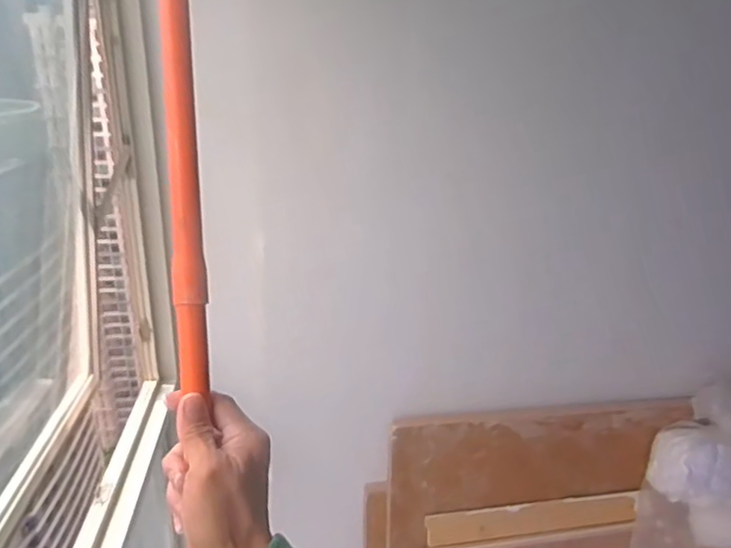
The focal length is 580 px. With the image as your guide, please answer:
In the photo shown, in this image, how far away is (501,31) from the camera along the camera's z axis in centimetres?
136.7

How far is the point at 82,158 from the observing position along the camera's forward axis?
1.174m

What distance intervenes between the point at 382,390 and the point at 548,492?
529 mm

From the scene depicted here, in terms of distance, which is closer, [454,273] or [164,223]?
[164,223]

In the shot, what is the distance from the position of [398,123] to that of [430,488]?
90.5cm

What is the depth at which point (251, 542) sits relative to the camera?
39.4cm

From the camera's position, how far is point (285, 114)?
1.279 metres

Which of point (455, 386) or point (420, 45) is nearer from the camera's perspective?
point (420, 45)

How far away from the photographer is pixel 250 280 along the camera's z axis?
1411mm

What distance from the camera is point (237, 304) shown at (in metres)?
1.416

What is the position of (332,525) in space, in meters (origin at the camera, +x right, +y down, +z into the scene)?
(-0.084, 0.659, 1.516)

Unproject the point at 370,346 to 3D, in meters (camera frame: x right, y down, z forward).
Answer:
(0.016, 0.191, 1.528)

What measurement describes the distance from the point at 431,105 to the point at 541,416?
830 mm

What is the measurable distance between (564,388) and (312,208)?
838mm

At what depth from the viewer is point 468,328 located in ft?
5.129

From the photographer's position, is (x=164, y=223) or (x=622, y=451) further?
(x=622, y=451)

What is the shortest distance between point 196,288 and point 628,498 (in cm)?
150.7

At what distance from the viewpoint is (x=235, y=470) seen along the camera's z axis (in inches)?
15.82

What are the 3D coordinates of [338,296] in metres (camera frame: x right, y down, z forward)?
(-0.062, 0.059, 1.484)

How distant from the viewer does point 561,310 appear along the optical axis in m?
1.551

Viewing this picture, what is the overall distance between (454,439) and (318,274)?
1.765 feet
